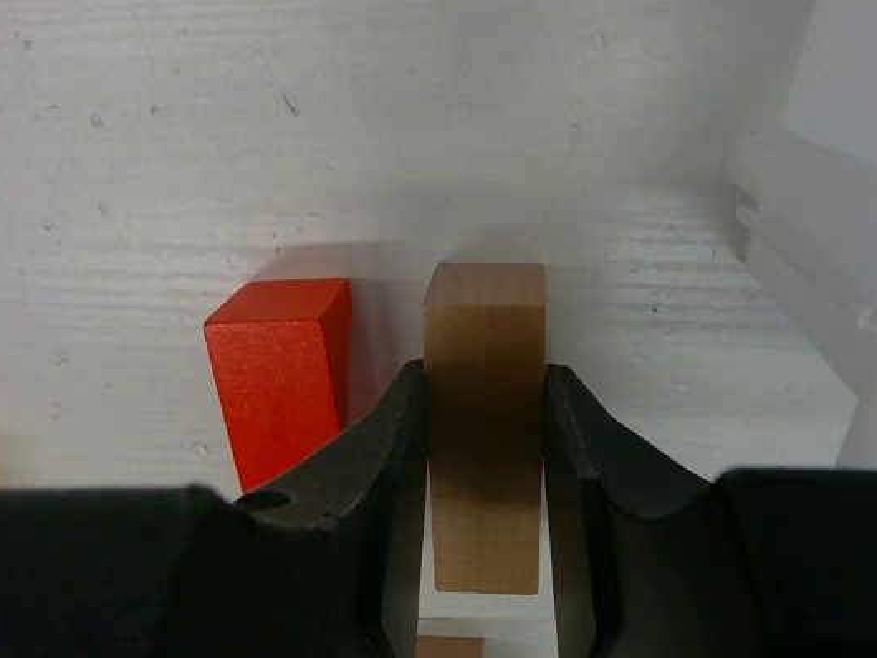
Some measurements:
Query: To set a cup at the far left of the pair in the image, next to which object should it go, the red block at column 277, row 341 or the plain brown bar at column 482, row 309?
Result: the red block
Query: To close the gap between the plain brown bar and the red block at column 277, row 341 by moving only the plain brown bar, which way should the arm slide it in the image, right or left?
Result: left
